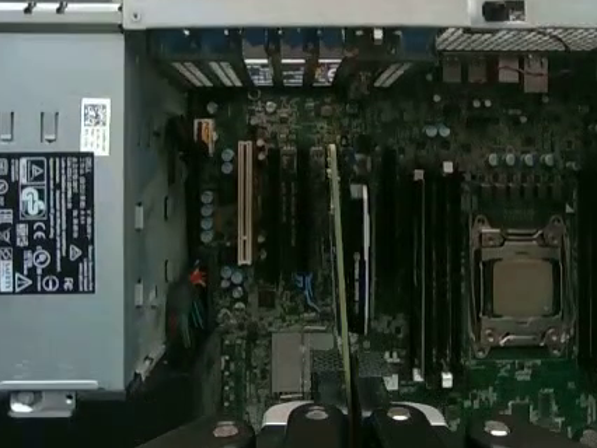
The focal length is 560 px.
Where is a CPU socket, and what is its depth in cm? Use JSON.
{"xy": [520, 283], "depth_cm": 39.5}
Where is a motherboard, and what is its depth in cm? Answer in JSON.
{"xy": [464, 262], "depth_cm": 40.0}
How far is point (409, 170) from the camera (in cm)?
39.9
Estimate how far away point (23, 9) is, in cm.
24.5
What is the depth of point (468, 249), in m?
0.400
